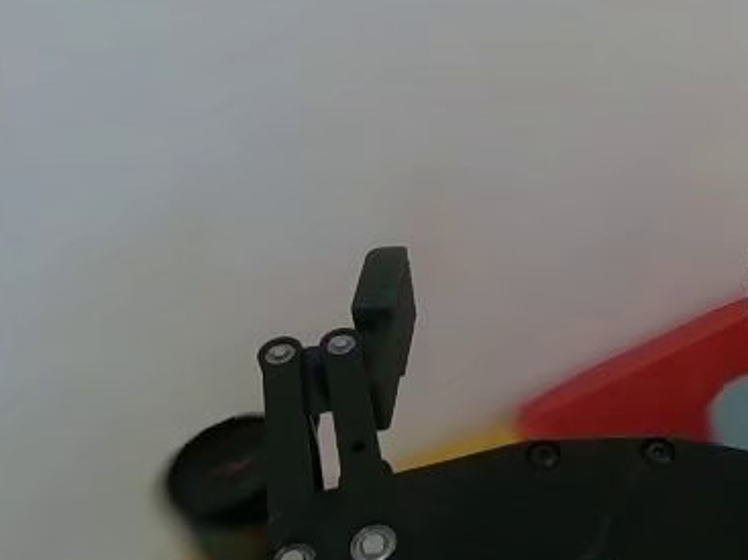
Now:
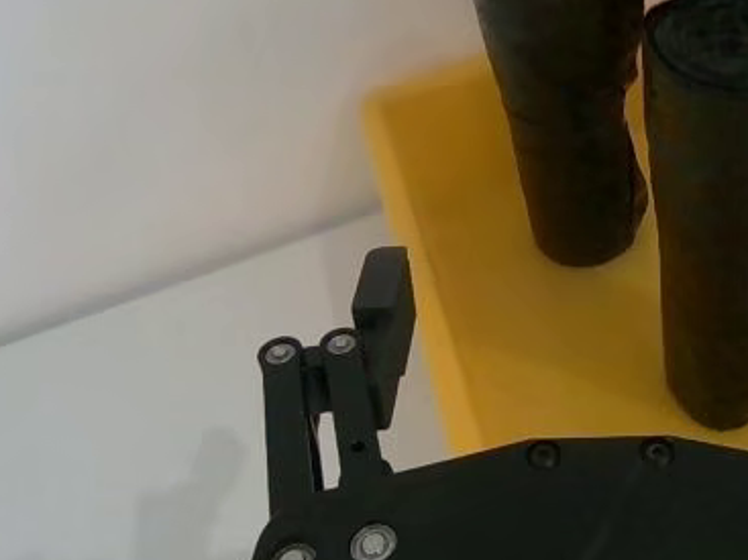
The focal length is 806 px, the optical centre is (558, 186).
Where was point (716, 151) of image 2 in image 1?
out of view
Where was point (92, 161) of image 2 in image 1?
out of view
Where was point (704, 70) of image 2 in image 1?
out of view
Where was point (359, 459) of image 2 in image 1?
on the gripper
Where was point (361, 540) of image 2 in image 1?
on the gripper
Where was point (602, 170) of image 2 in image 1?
out of view
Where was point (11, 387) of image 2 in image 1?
out of view
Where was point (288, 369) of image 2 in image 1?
on the gripper
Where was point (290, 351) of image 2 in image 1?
on the gripper
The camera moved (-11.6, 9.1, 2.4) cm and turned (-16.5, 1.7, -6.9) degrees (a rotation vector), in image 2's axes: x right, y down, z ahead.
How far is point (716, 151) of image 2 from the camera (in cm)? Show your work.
In image 1: out of view, so can't triangulate
Depth ~ 19.7 cm
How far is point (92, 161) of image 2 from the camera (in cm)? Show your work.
In image 1: out of view, so can't triangulate
Depth ~ 32.5 cm
